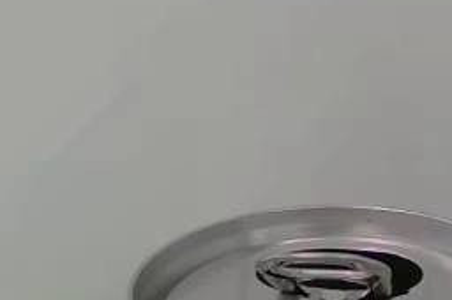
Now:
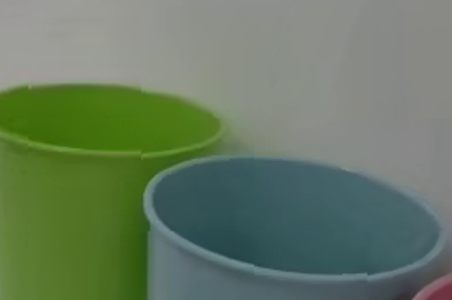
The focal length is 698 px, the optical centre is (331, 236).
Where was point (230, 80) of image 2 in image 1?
out of view
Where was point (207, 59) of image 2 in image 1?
out of view
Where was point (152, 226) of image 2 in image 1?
out of view
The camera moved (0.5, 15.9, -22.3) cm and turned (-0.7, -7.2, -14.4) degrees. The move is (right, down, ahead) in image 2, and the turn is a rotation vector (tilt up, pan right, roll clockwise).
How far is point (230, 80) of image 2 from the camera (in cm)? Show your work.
Match in image 1: out of view, so can't triangulate
Depth ≈ 52.5 cm
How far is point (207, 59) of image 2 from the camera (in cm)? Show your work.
Match in image 1: out of view, so can't triangulate
Depth ≈ 53.6 cm
